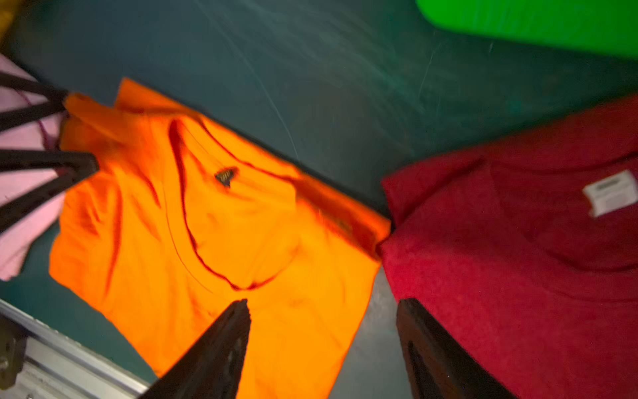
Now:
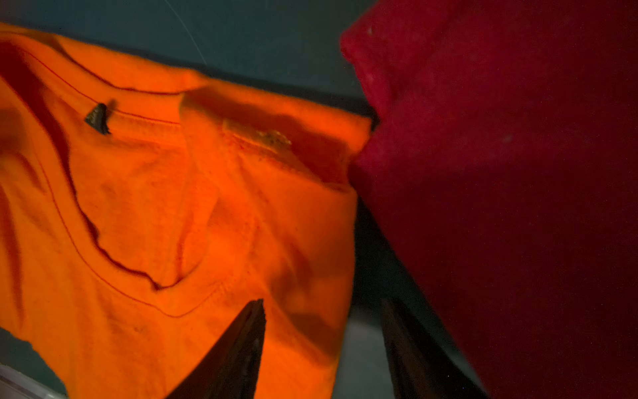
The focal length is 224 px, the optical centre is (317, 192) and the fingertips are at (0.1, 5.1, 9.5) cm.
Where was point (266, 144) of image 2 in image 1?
[341, 228]
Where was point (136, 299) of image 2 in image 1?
[214, 293]
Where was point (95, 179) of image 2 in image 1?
[203, 208]
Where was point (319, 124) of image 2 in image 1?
[364, 218]
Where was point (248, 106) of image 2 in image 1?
[327, 199]
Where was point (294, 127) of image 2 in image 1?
[351, 217]
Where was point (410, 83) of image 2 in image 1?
[411, 213]
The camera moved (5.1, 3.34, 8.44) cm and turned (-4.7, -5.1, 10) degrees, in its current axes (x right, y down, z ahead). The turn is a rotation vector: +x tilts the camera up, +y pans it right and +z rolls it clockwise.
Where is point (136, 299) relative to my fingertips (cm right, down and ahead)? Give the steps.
Match in image 1: (214, 293)
Lens distortion: small
Corrected for the turn = (214, 293) rotated by (4.7, 5.1, -10) degrees = (256, 282)
Disparity in x = 256 - 136 = 120 px
Pixels from centre = 256 - 317 = -61 px
Depth = (focal length × move right - pixels from centre × move ahead) / disparity = (224 × 5.1 - (-61) × 8.44) / 120 = (1142.4 - (-514.84)) / 120 = 1657.24 / 120 = 13.8 cm
Right of the camera ≈ -11.2 cm
Down from the camera ≈ 6.2 cm
From the fingertips = (right, down, depth) - fingertips = (-11.2, 6.2, 13.8) - (0.1, 5.1, 9.5) = (-11.3, 1.1, 4.3) cm
If I closed now, would that point be between the fingertips? no
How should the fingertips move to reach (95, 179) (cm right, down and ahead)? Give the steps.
Match in image 1: (203, 208)
Lens distortion: small
Corrected for the turn = (203, 208) rotated by (4.7, 5.1, -10) degrees = (230, 206)
Disparity in x = 230 - 95 = 135 px
Pixels from centre = 230 - 317 = -87 px
Depth = (focal length × move right - pixels from centre × move ahead) / disparity = (224 × 5.1 - (-87) × 8.44) / 135 = (1142.4 - (-734.28)) / 135 = 1876.68 / 135 = 13.9 cm
Right of the camera ≈ -13.9 cm
Down from the camera ≈ -0.7 cm
From the fingertips = (right, down, depth) - fingertips = (-13.9, -0.7, 13.9) - (0.1, 5.1, 9.5) = (-14.0, -5.8, 4.4) cm
If I closed now, would that point be between the fingertips? no
